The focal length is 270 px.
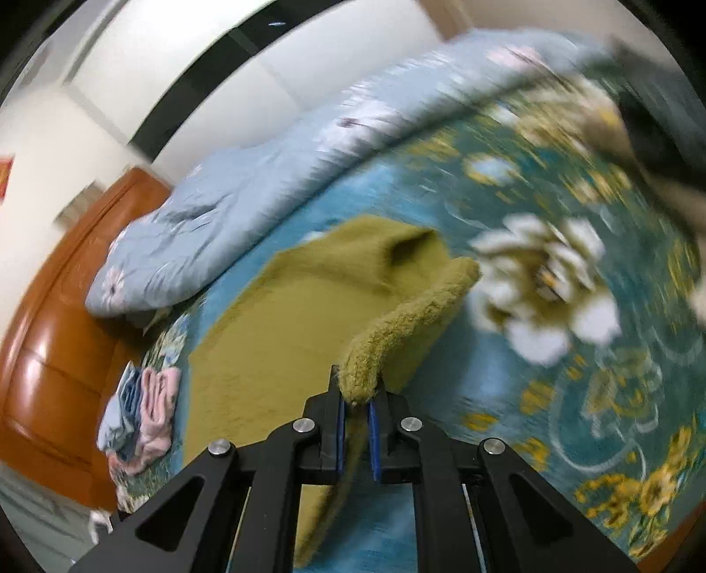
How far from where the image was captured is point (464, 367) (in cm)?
21.2

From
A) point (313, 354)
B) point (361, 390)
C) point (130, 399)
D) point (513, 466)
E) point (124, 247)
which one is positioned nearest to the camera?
point (513, 466)

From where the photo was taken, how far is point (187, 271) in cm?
65.3

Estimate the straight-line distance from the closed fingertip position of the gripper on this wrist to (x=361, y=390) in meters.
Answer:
0.030

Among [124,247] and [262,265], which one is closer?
[262,265]

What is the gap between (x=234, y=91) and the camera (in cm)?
107.3

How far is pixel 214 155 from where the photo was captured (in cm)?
117.2

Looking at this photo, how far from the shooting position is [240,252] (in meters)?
0.618

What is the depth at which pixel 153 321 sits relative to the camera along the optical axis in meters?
0.789

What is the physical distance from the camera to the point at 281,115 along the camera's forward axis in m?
1.238

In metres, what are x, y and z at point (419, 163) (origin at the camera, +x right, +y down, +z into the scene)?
(0.116, -0.237, 0.411)

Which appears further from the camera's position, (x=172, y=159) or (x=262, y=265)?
(x=172, y=159)

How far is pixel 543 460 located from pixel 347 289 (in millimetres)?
273

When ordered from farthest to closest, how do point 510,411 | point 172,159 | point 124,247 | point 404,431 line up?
point 172,159 > point 124,247 > point 510,411 > point 404,431

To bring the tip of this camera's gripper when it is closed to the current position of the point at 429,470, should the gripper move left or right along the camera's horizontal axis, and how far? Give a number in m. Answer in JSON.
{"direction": "right", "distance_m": 0.019}

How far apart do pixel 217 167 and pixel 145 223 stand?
1.483ft

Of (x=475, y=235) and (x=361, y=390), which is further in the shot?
(x=475, y=235)

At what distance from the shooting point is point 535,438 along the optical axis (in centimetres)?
14.6

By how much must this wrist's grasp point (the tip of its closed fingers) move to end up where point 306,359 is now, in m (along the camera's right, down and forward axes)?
(-0.055, 0.031, 0.184)

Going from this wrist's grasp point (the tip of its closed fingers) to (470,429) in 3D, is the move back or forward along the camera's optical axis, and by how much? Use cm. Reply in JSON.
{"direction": "forward", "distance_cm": 5.2}

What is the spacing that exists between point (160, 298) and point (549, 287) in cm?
88.6

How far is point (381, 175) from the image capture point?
0.457 metres

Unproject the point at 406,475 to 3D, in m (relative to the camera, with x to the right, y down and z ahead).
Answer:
(0.016, 0.049, 0.064)

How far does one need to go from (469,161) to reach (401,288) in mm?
245

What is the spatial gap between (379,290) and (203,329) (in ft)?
1.550

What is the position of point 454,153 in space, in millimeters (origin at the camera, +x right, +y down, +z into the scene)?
(170, -245, 374)

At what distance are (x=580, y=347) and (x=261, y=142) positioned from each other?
67.13 inches
